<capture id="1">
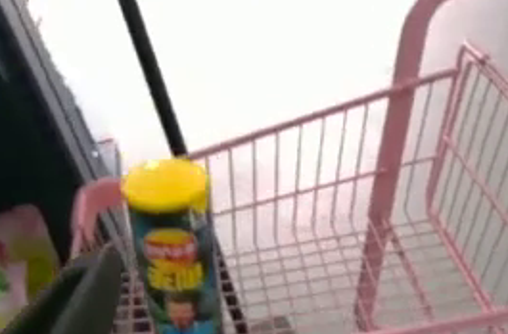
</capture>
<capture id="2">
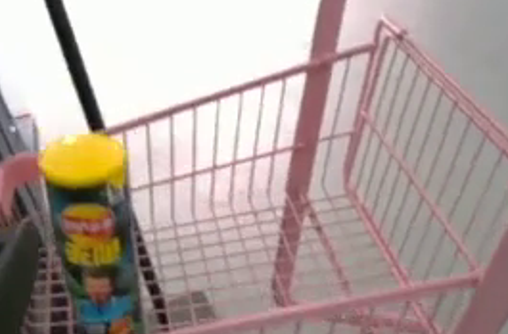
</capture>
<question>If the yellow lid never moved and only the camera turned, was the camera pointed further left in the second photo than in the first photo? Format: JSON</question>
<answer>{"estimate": "no"}</answer>
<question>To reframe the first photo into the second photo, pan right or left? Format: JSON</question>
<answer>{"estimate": "right"}</answer>
